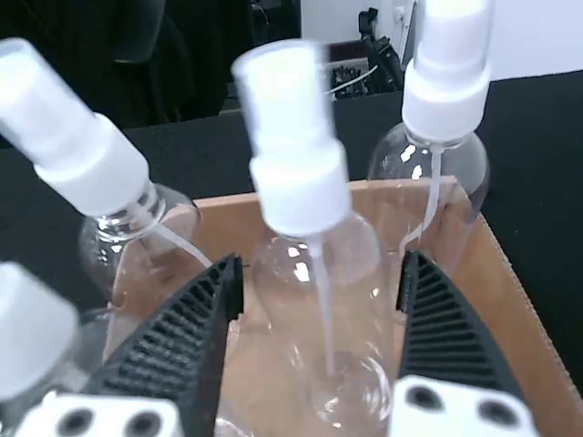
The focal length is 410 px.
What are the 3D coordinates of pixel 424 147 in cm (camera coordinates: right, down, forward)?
(4.2, -2.0, 12.6)

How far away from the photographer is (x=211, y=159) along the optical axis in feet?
0.934

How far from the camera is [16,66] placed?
0.287 feet

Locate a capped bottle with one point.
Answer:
[315, 228]

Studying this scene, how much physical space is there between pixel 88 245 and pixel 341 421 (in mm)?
122

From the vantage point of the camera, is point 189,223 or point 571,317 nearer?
point 189,223

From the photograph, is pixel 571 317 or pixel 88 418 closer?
pixel 88 418

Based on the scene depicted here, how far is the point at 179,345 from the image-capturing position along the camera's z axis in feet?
0.304

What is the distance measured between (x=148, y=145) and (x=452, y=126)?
0.239m

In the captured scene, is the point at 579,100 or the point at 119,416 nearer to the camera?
the point at 119,416

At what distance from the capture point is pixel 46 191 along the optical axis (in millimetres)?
300

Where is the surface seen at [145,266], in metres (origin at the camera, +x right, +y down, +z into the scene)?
(-0.045, 0.016, 0.130)

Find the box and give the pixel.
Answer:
[519,299]

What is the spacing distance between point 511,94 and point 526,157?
63 millimetres

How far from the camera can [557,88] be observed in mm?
291

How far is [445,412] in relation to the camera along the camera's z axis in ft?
0.239

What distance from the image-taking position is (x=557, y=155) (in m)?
0.253

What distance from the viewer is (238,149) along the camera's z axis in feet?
0.946

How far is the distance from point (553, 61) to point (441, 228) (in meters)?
0.666
